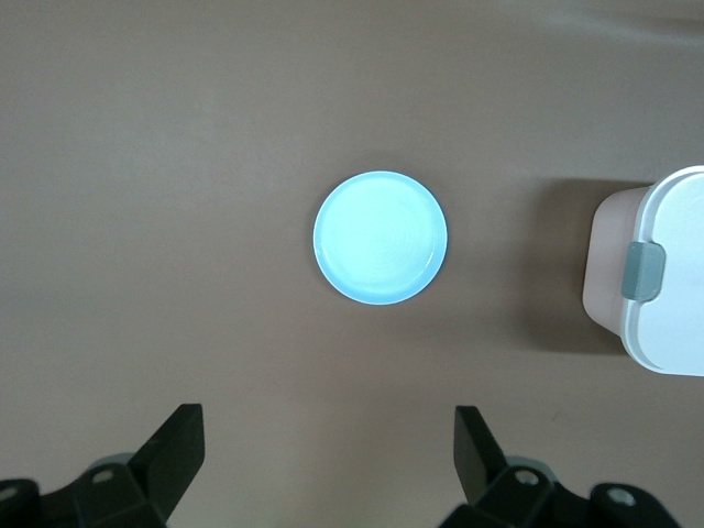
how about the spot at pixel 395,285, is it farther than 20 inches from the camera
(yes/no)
Yes.
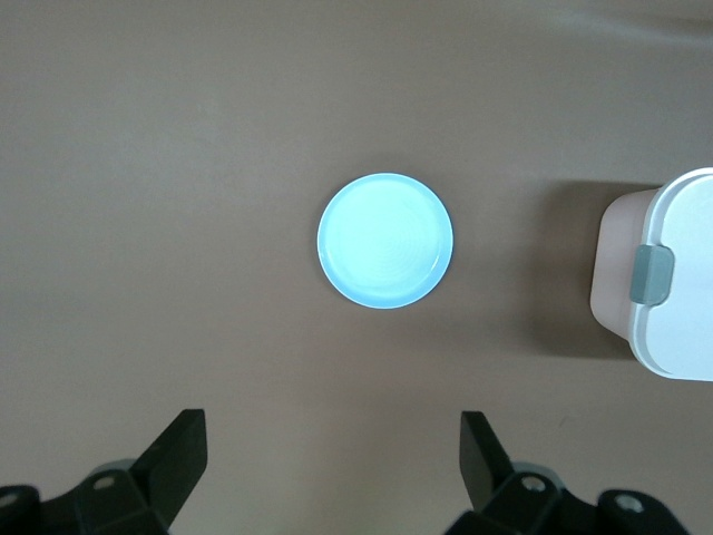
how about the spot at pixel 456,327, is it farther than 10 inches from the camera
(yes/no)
Yes.
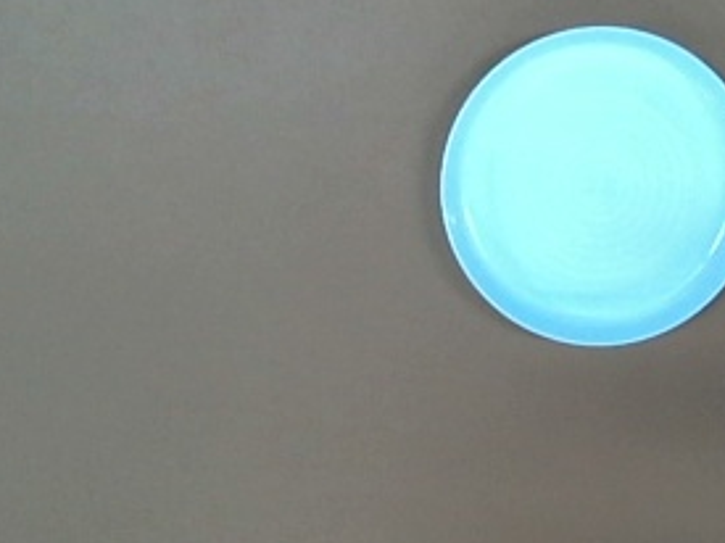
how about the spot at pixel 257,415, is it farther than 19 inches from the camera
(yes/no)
Yes.
